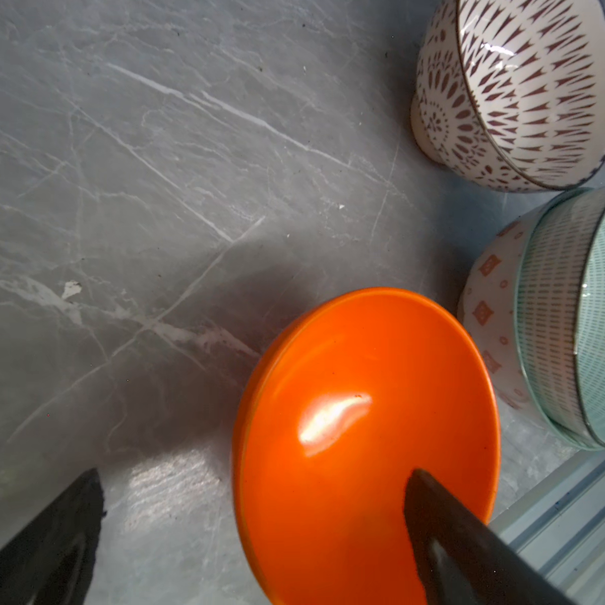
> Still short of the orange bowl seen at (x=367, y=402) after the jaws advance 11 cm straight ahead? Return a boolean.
False
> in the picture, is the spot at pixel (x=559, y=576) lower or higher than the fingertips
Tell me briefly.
In the picture, the spot at pixel (x=559, y=576) appears lower than the fingertips.
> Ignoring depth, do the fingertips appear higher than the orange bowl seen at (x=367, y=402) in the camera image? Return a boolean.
False.
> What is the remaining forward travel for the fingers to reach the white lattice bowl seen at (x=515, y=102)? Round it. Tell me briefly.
17 cm forward.
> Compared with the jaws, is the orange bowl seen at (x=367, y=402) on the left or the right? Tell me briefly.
Right.
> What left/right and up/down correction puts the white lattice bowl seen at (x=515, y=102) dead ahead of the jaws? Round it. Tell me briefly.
You'd go 16 cm to the right and 9 cm up.
